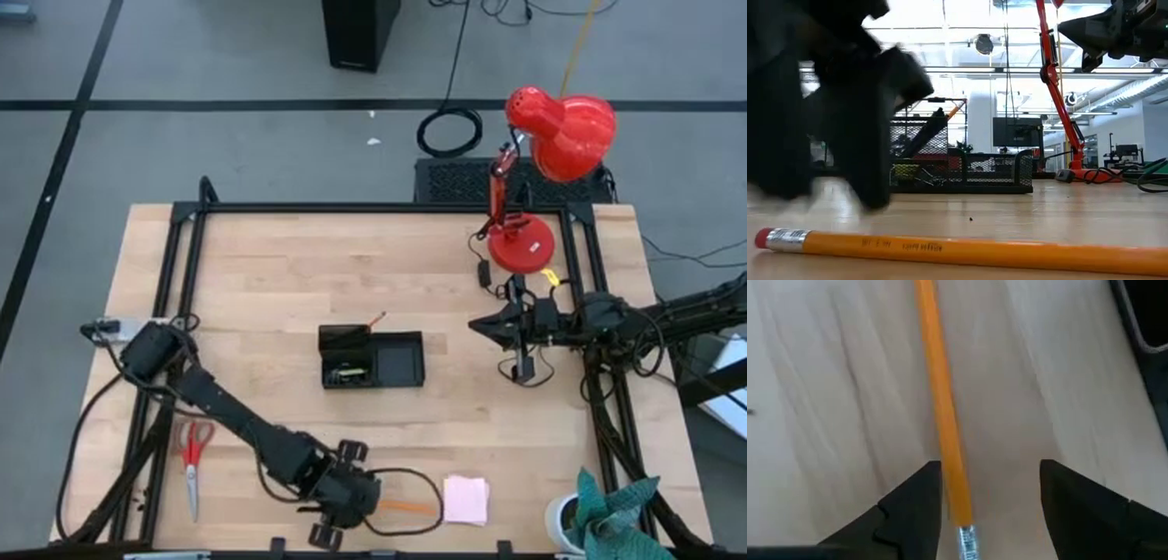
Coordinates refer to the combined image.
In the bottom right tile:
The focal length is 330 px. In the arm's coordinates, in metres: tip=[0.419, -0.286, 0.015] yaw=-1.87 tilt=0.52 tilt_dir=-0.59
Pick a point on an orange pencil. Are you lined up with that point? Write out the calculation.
Orange pencil: at (938, 401)
Where the gripper would land: (979, 471)
Error right in the picture ≈ -0.015 m
Error up in the picture ≈ 0.026 m
Picture right, in the arm's axes = (cos(yaw), sin(yaw)) = (cos(-1.87), sin(-1.87)) = (-0.295, -0.956)
Picture up, in the arm's axes = (-sin(yaw), cos(yaw)) = (0.956, -0.295)
Move = error right · picture right + error up · picture up = -0.015 · (-0.295, -0.956) + 0.026 · (0.956, -0.295) = (0.029, 0.007) m
Target = tip + move = (0.419, -0.286) + (0.029, 0.007) = (0.448, -0.279) m
Length of the move = √(0.029² + 0.007²) = 0.030 m
Lined up (within 0.02 m)? 0.030 ≥ 0.02, so no
